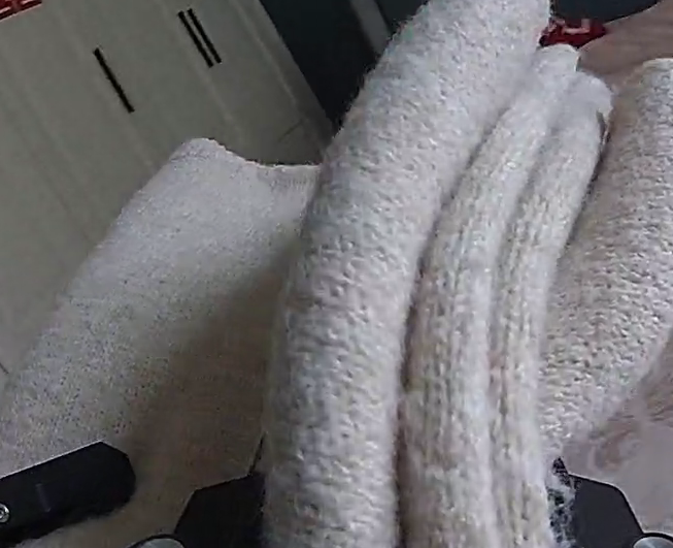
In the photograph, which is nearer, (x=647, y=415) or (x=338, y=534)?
(x=338, y=534)

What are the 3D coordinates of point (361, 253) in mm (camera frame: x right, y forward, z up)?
(3, 89, 3)

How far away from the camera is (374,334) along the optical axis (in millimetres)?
85

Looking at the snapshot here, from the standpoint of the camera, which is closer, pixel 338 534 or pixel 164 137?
pixel 338 534

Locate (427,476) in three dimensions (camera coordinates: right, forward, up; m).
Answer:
(0.011, 0.078, -0.026)

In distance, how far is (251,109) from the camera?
219.6cm

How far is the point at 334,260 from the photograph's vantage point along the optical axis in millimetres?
89

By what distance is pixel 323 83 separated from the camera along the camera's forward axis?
2.42 meters

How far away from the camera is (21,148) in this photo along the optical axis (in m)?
1.49

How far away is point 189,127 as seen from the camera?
1.95m

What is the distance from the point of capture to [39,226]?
148.2 centimetres

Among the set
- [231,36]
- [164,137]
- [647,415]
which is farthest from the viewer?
[231,36]

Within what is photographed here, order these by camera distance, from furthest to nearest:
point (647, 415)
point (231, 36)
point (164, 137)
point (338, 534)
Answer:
point (231, 36)
point (164, 137)
point (647, 415)
point (338, 534)

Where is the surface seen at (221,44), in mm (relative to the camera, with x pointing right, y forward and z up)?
(-423, 2148, 808)

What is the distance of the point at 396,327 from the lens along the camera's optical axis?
3.41 inches

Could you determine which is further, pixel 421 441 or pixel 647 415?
pixel 647 415

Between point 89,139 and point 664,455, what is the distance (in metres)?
1.60

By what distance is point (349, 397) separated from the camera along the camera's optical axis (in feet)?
0.27

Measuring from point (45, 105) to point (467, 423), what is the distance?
1762mm

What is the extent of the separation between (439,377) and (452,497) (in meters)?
0.02

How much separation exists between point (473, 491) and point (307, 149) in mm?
2353

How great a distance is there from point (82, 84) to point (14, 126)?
269 millimetres
